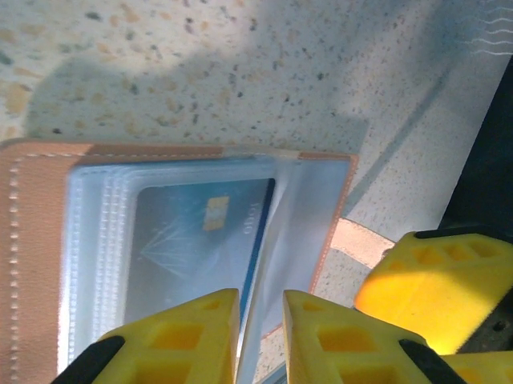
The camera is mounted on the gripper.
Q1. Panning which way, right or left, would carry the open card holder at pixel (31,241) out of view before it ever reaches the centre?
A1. right

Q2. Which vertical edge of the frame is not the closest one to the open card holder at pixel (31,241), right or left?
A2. right

